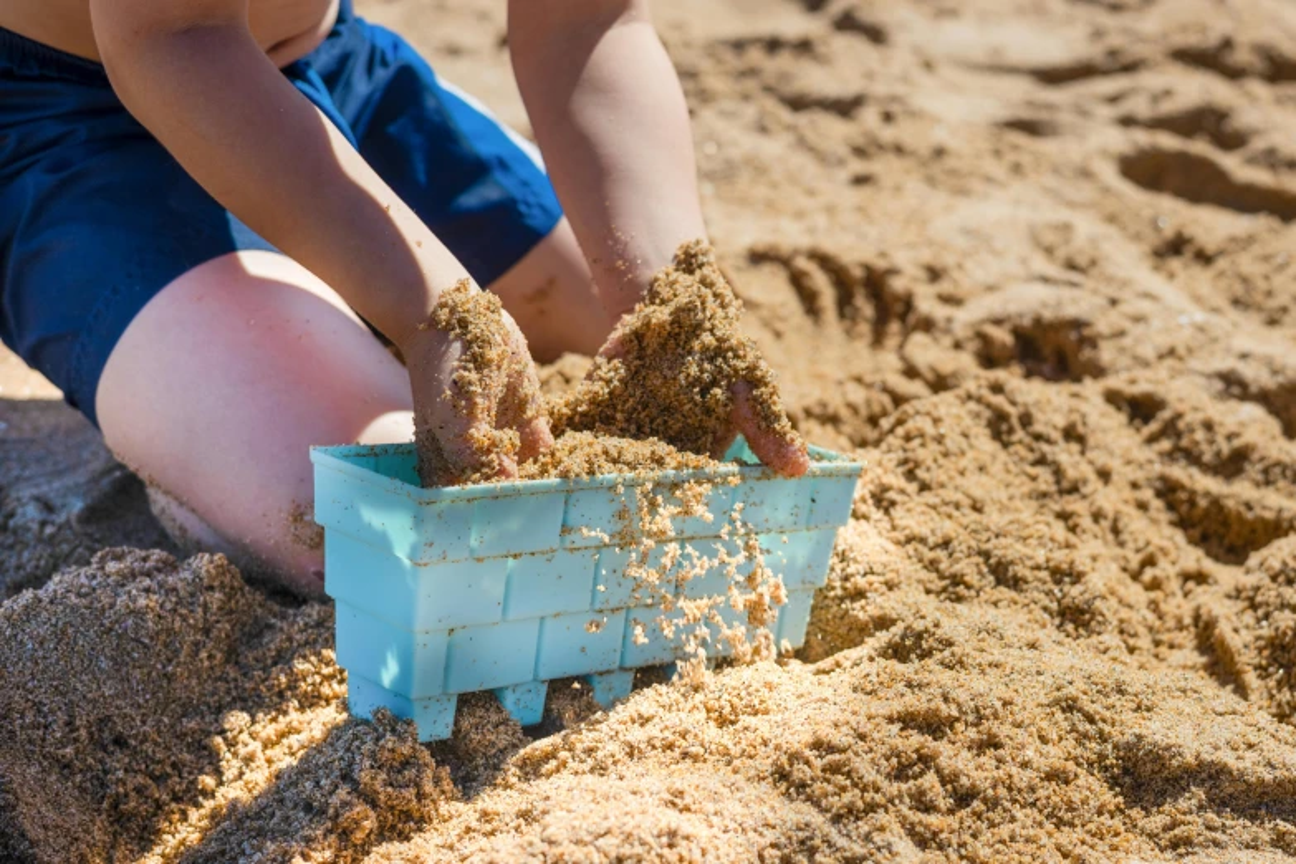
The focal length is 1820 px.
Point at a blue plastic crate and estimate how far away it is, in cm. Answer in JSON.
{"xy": [540, 573], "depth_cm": 76.4}
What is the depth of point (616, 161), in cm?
89.0
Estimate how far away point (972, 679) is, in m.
0.794
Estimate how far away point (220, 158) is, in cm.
76.4
